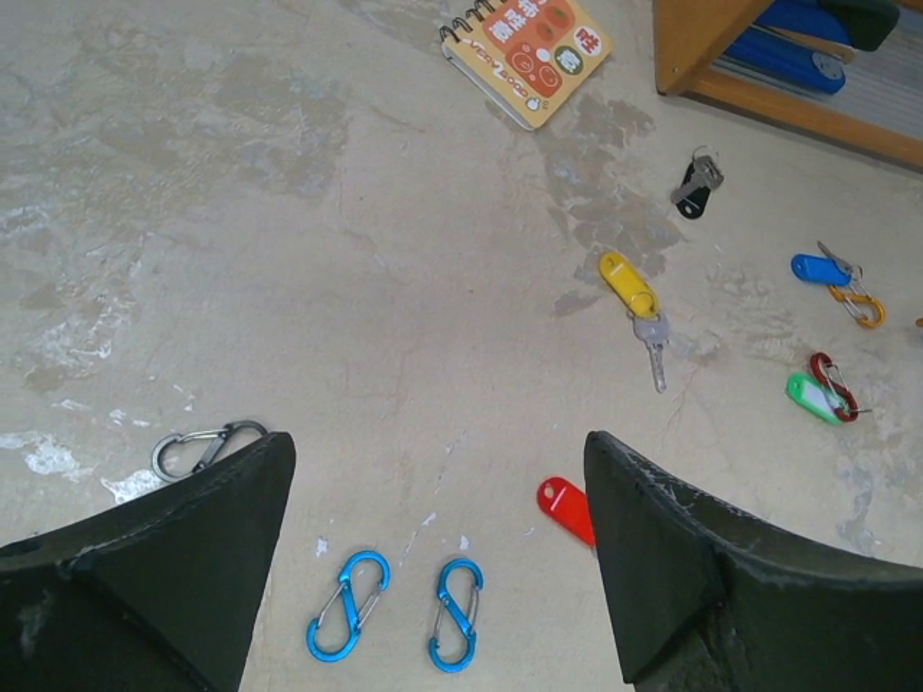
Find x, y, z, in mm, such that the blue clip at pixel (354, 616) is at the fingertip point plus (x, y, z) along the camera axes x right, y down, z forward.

-46, 100, 113

